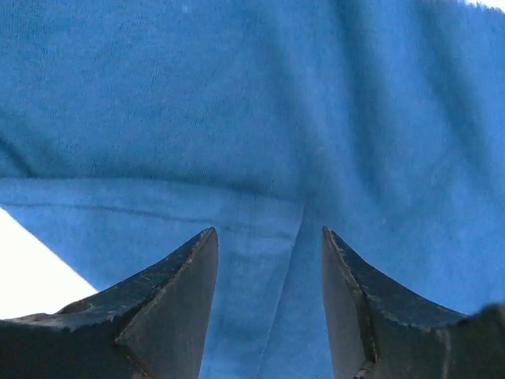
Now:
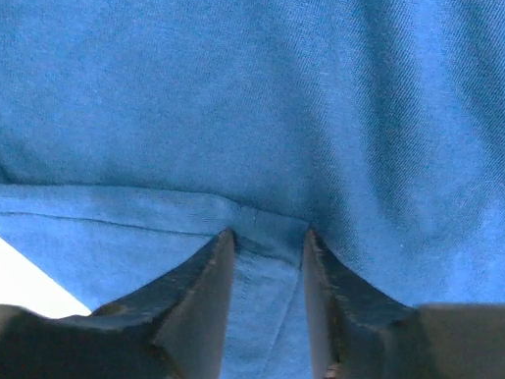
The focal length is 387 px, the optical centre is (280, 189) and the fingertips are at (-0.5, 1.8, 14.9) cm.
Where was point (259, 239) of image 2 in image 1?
[255, 222]
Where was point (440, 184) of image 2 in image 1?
[413, 161]
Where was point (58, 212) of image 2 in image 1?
[76, 203]
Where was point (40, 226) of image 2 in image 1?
[60, 216]
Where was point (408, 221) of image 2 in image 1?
[388, 196]
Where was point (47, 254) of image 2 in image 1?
[66, 243]
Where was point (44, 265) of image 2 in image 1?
[63, 253]
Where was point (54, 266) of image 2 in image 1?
[72, 254]
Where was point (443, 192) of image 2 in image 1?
[416, 169]
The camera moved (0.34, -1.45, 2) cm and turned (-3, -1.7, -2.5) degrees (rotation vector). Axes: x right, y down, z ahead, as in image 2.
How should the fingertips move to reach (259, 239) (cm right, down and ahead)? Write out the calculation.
Same point in image 1: (255, 222)
Lens distortion: small
Without the rotation = (255, 222) rotated by (3, 1.7, 2.5) degrees = (266, 201)
Disparity in y = 201 - 239 = -38 px
Pixels from centre = 201 - 189 = 12 px
Depth = (focal length * move down - pixels from centre * move ahead) / disparity = (387 * (-1.45) - 12 * 2) / (-38) = (-561.15 - 24) / (-38) = -585.15 / (-38) = 15.4 cm
Right of the camera = (x - centre x) * depth / focal length = (259 - 280) * 15.4 / 387 = -0.8 cm
Down from the camera = (y - centre y) * depth / focal length = (239 - 189) * 15.4 / 387 = 2.0 cm
From the fingertips = (right, down, depth) - fingertips = (-0.8, 2.0, 15.4) - (-0.5, 1.8, 14.9) = (-0.3, 0.2, 0.5) cm
Between the fingers? yes
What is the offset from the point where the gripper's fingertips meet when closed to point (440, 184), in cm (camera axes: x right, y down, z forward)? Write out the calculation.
Same point in image 1: (413, 161)
Lens distortion: small
Without the rotation = (413, 161) rotated by (3, 1.7, 2.5) degrees = (428, 146)
Disparity in y = 146 - 184 = -38 px
Pixels from centre = 146 - 189 = -43 px
Depth = (focal length * move down - pixels from centre * move ahead) / disparity = (387 * (-1.45) - (-43) * 2) / (-38) = (-561.15 - (-86)) / (-38) = -475.15 / (-38) = 12.5 cm
Right of the camera = (x - centre x) * depth / focal length = (440 - 280) * 12.5 / 387 = 5.2 cm
Down from the camera = (y - centre y) * depth / focal length = (184 - 189) * 12.5 / 387 = -0.2 cm
From the fingertips = (right, down, depth) - fingertips = (5.2, -0.2, 12.5) - (-0.5, 1.8, 14.9) = (5.7, -2.0, -2.4) cm
Between the fingers? no
